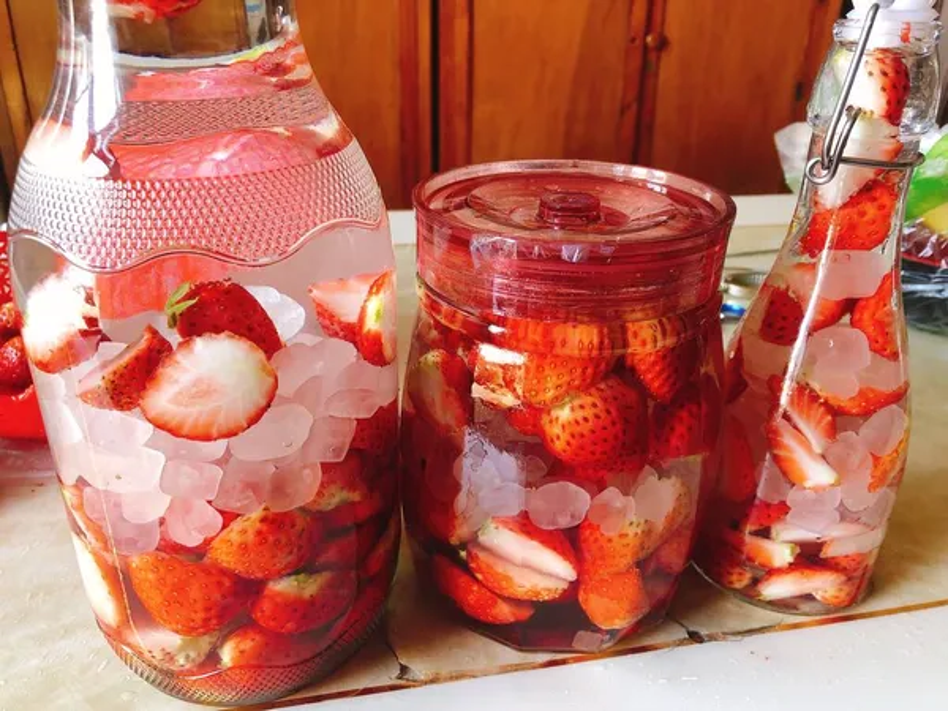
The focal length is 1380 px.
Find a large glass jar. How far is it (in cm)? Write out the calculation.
Position in the image: (563, 394)
Edge pixels: (544, 645), (582, 166)
Size in the image = sqrt((582 - 544)^2 + (645 - 166)^2) = 481 px
True size ≈ 14.6 cm
Depth = focal length * true size / size in the image = 1380 * 14.6 / 481 = 41.9 cm
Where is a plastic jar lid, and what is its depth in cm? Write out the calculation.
Position in the image: (572, 240)
Edge pixels: (417, 237), (724, 244)
Size in the image = sqrt((724 - 417)^2 + (244 - 237)^2) = 307 px
True size ≈ 9.0 cm
Depth = focal length * true size / size in the image = 1380 * 9.0 / 307 = 40.5 cm
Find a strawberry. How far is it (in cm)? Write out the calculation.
Position in the image: (210, 387)
Edge pixels: (141, 408), (274, 370)
Size in the image = sqrt((274 - 141)^2 + (408 - 370)^2) = 138 px
True size ≈ 3.8 cm
Depth = focal length * true size / size in the image = 1380 * 3.8 / 138 = 38.0 cm
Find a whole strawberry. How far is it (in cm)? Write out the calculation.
Position in the image: (187, 593)
Edge pixels: (128, 574), (244, 609)
Size in the image = sqrt((244 - 128)^2 + (609 - 574)^2) = 121 px
True size ≈ 3.5 cm
Depth = focal length * true size / size in the image = 1380 * 3.5 / 121 = 39.9 cm
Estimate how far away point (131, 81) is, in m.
0.38
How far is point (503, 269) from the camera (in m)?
0.40
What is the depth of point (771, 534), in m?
0.46
